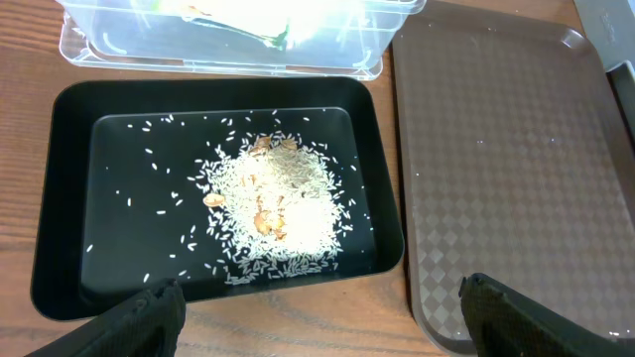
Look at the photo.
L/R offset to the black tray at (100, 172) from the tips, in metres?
0.192 meters left
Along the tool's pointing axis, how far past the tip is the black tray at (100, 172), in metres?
0.183 meters
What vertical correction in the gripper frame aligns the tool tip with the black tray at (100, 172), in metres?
0.045 meters down
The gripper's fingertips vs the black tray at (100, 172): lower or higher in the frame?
lower
